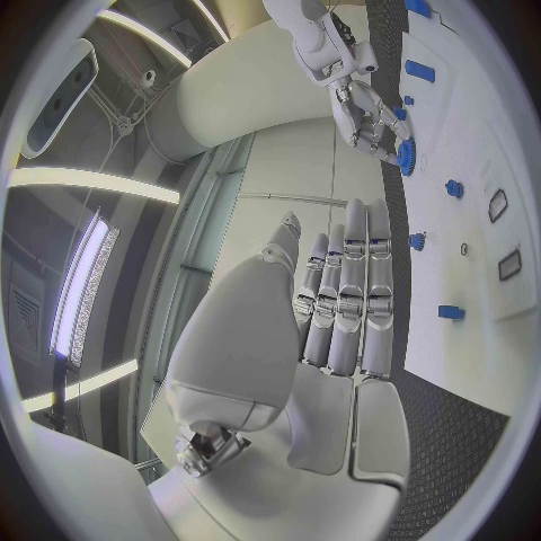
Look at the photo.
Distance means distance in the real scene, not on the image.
Q1. Please give distance of point x=329, y=153 from point x=357, y=192.
A1. ~36 cm.

Q2. Camera distance of point x=222, y=254?
A2. ~121 cm.

Q3. Tell me how far into the scene point x=156, y=218 sits, measured from the camera.
A3. ~143 cm.

Q4. Compared with point x=301, y=154, is point x=162, y=213 farther from the camera? (Y/N)
A4. Y.

